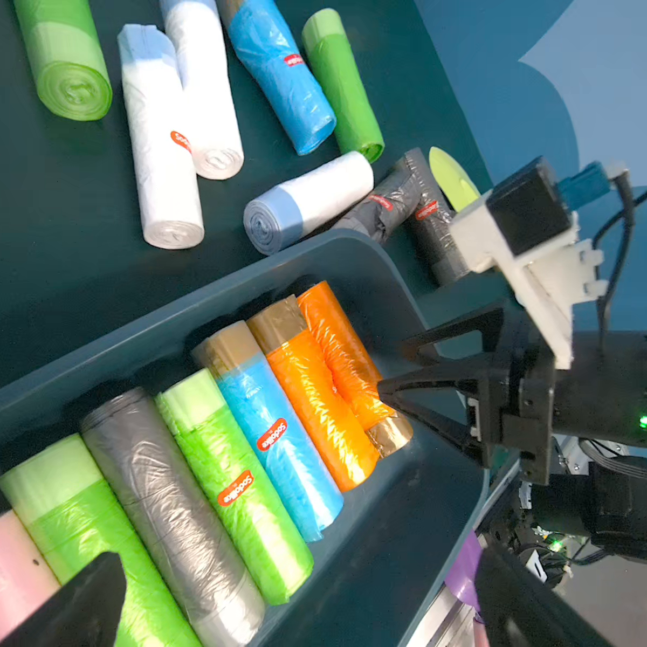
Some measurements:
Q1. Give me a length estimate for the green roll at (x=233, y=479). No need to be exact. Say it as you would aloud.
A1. One hundred forty-three millimetres

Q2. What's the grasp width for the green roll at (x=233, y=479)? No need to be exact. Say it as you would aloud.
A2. Thirty-seven millimetres

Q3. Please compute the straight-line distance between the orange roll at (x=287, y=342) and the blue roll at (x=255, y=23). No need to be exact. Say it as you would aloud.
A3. Two hundred sixty-four millimetres

